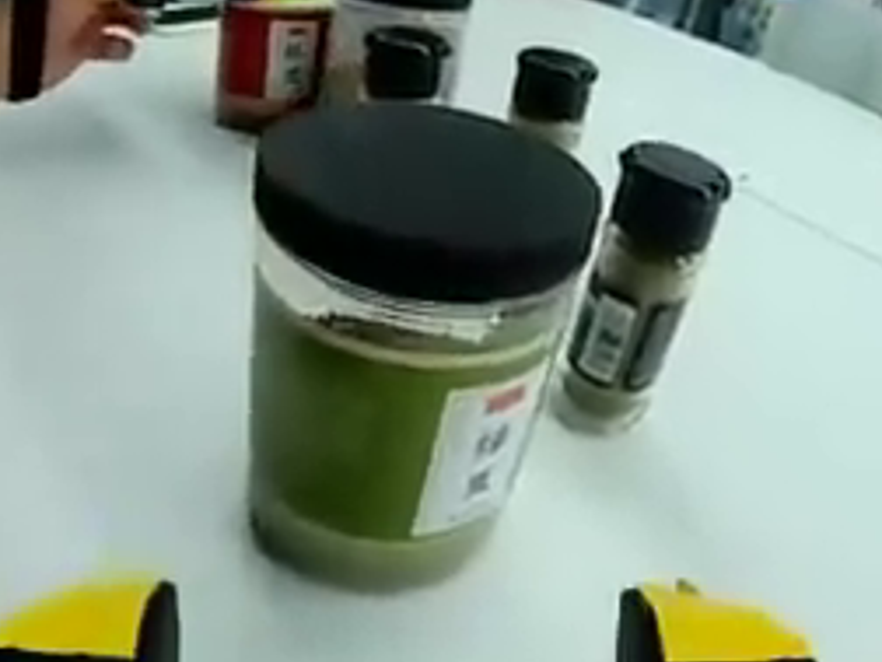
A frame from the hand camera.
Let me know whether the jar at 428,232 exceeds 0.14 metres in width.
no

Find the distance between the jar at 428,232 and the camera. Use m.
0.147 metres

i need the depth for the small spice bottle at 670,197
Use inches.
9.0 inches

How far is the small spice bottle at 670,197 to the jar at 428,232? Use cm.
11.6 centimetres

